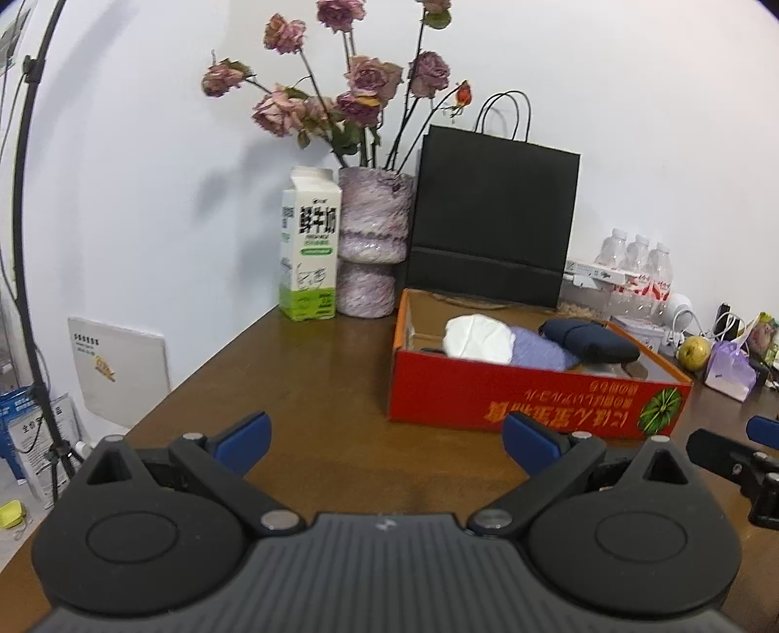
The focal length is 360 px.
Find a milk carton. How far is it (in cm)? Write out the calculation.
Pixel: (309, 246)
Endpoints: (305, 320), (313, 168)
Size in pixels = √((313 - 305)² + (320 - 168)²) = 152 px
True size ≈ 23.7 cm
Distance = focal length × true size / size in pixels = 360 × 23.7 / 152 = 56.1 cm
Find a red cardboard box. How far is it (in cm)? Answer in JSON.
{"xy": [516, 395], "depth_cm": 30.1}
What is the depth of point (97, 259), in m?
0.732
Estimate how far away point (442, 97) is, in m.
0.579
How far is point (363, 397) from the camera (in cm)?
36.0
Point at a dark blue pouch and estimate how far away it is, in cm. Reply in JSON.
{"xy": [587, 339], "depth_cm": 34.9}
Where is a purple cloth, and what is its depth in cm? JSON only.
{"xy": [541, 348], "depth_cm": 39.5}
